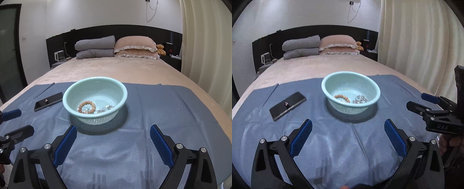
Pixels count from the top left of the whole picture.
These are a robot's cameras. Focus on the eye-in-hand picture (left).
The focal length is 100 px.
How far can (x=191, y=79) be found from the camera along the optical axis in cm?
112.1

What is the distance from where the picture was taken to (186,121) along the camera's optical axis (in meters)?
0.259

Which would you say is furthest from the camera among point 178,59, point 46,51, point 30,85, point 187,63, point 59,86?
point 46,51

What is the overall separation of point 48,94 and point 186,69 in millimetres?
1696

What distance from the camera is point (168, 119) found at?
27.8cm

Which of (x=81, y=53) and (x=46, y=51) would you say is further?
(x=46, y=51)

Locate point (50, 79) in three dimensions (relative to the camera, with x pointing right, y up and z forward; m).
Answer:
(-0.532, 0.129, 0.656)

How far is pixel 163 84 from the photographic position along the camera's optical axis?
0.512m

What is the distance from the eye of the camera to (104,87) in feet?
1.231

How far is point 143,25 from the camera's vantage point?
137.9cm

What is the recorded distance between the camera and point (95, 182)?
0.137 meters

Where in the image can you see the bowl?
(95, 87)

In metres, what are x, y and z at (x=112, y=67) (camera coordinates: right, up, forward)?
(-0.027, 0.228, 0.807)

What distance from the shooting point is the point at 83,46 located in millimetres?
1286

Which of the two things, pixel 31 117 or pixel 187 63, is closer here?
pixel 31 117

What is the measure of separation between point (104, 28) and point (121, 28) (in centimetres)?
29.7

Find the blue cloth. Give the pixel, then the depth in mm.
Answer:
[152,114], 306 mm

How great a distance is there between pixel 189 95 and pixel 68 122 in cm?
55.4

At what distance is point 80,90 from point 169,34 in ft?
6.124
